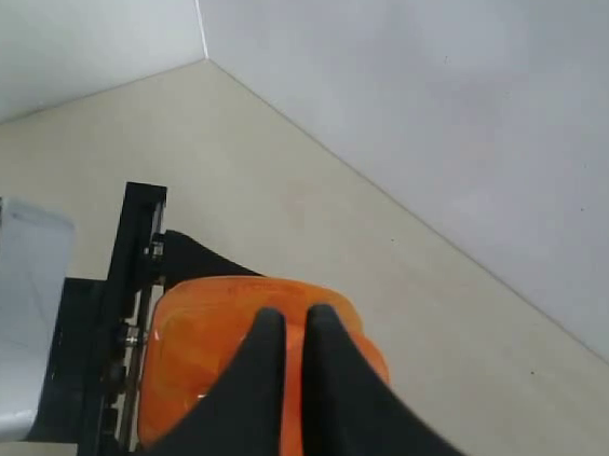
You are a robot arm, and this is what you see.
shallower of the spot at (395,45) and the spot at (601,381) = the spot at (601,381)
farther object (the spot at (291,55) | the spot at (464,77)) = the spot at (291,55)
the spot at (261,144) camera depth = 673 mm
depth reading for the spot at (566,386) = 400 mm
